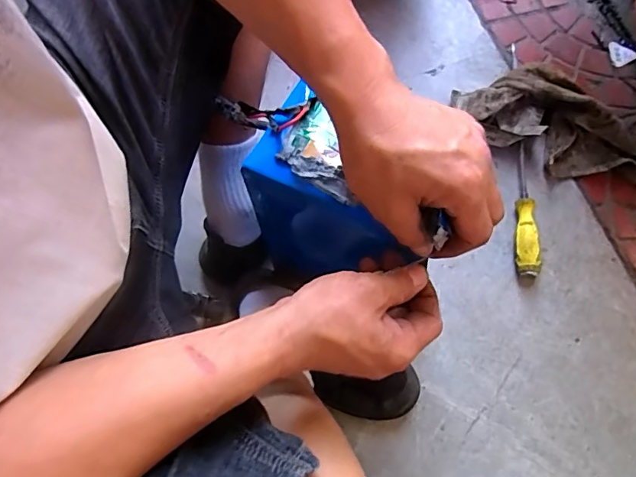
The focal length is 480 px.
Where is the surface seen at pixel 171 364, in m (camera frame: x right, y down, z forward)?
(-0.094, 0.081, 0.307)

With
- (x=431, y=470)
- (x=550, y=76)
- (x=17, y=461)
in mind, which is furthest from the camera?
(x=550, y=76)

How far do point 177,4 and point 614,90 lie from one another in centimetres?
75.4

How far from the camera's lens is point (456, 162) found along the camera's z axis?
0.991 feet

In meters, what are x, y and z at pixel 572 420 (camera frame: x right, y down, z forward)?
(0.345, 0.246, 0.641)

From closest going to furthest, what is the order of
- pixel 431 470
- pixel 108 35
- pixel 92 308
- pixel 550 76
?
pixel 92 308
pixel 108 35
pixel 431 470
pixel 550 76

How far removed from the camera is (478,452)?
63.1cm

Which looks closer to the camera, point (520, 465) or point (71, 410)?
point (71, 410)

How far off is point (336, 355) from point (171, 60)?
1.030ft

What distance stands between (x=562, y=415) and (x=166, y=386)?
1.870ft

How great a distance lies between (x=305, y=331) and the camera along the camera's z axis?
0.32 m

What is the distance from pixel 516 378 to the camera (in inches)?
26.01

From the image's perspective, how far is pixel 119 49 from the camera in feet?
1.40

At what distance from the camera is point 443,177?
0.989 ft

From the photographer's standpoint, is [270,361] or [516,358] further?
[516,358]

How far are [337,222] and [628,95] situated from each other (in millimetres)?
604

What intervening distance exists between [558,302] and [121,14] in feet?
2.15

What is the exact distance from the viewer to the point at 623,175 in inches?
29.52

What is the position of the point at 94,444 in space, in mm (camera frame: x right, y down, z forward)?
(-128, 118, 273)

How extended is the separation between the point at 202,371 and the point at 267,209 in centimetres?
35.5

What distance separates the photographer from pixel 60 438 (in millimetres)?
270

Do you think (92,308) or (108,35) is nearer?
(92,308)

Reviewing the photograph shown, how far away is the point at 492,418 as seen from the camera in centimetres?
64.3
